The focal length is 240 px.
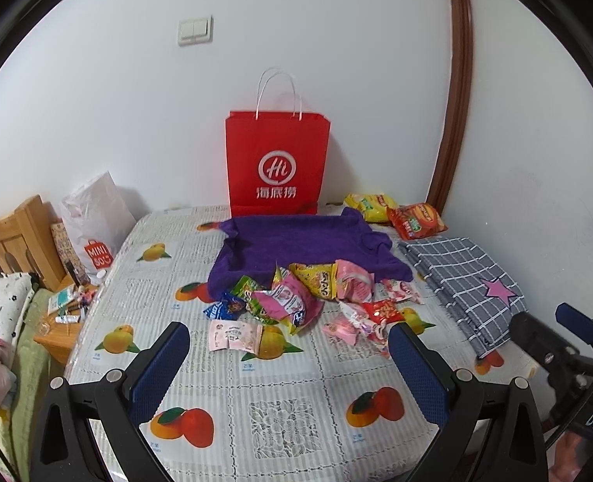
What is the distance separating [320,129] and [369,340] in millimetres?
426

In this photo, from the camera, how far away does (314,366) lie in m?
0.290

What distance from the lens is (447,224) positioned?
2.466 ft

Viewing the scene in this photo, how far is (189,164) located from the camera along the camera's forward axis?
1.952ft

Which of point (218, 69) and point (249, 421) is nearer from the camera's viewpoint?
point (249, 421)

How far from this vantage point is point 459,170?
0.659 m

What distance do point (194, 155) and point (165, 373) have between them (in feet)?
2.064

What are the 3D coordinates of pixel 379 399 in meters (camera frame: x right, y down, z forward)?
(0.111, 0.205, 0.249)

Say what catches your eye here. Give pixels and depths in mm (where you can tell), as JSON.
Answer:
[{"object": "table", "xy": [285, 414], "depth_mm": 231}, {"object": "pink star", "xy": [500, 292]}, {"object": "purple towel", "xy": [301, 242], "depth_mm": 537}, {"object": "wooden headboard", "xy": [16, 239]}, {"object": "pale pink packet", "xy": [233, 335], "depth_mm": 304}, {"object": "red paper bag", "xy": [277, 164], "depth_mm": 518}]

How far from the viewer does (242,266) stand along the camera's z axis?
45.4 centimetres

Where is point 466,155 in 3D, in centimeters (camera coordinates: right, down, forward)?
(56.8, -29.4, 61.6)

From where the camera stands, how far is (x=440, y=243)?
0.545 metres

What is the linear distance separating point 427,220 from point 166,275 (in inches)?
26.37

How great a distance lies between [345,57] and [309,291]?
0.598 metres

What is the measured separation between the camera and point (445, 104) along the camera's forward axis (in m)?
0.598

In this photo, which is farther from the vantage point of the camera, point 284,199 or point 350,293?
point 284,199

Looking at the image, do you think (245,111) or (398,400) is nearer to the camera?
(398,400)

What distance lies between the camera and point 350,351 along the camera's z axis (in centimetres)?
31.3
